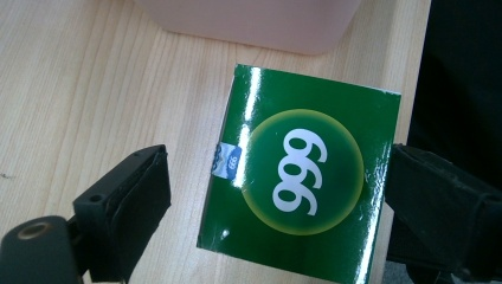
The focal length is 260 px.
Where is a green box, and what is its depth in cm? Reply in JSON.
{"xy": [295, 198], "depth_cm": 11.1}
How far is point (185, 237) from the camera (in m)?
0.19
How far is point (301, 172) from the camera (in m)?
0.11
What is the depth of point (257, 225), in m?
0.11
